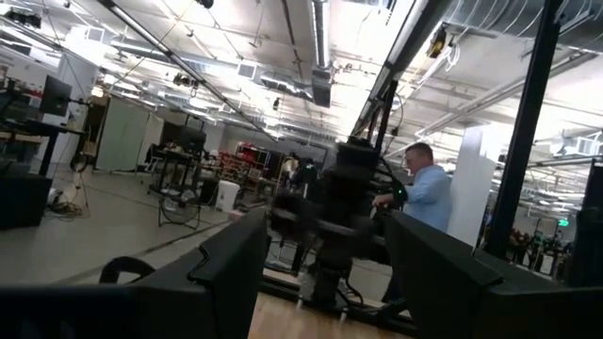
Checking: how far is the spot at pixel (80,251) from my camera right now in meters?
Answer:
2.53m
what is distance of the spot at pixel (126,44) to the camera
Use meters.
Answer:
4.82m
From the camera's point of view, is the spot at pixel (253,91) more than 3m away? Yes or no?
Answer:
yes
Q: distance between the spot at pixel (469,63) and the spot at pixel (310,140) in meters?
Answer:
2.76m
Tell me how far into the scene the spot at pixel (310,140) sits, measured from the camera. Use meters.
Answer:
5.42m
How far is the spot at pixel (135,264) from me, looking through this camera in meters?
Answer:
0.62m
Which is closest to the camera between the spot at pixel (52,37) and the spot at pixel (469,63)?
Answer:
the spot at pixel (469,63)
